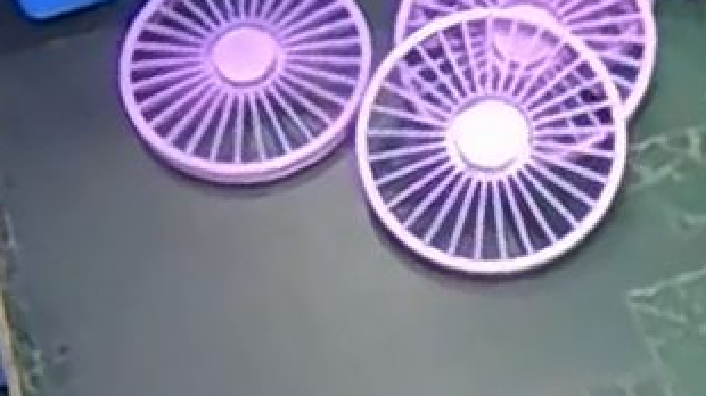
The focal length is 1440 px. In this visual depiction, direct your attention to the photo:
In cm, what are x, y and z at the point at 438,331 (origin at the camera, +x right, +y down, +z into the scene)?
(2.8, 4.3, 46.6)

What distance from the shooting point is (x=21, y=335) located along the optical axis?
0.476 metres

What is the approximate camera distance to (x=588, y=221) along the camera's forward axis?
0.463 meters

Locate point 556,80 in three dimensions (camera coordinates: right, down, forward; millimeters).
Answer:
(67, -39, 473)

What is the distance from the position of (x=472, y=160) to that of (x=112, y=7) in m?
0.149

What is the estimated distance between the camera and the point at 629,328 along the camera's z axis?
0.458 m

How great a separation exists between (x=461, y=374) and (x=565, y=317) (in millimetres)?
39

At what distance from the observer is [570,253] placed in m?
0.468

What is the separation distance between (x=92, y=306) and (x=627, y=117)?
190 millimetres

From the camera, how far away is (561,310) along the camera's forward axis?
46.4 centimetres

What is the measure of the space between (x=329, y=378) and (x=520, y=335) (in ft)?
0.207

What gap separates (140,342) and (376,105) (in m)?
0.111

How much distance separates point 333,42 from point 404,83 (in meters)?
0.044

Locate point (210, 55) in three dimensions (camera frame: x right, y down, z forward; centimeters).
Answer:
(-5.0, -5.0, 50.3)

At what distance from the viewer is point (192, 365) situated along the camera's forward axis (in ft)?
1.541

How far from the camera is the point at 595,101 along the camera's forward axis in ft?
1.542

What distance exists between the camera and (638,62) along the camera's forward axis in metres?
0.483

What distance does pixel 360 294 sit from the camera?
472 mm
